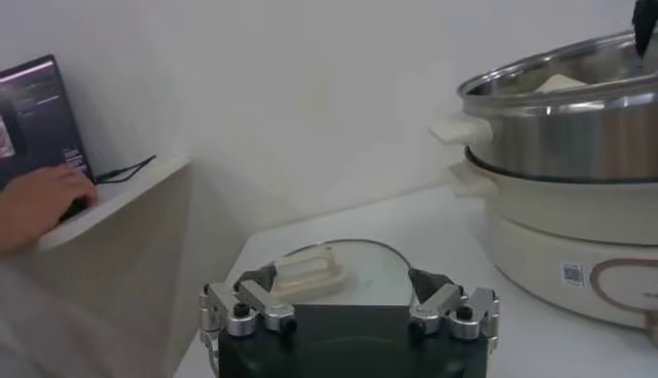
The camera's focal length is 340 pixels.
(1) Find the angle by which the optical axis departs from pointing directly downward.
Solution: ~70 deg
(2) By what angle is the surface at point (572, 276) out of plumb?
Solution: ~2 deg
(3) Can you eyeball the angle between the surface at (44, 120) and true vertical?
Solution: ~14 deg
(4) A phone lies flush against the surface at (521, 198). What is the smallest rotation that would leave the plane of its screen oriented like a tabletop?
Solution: ~80 deg
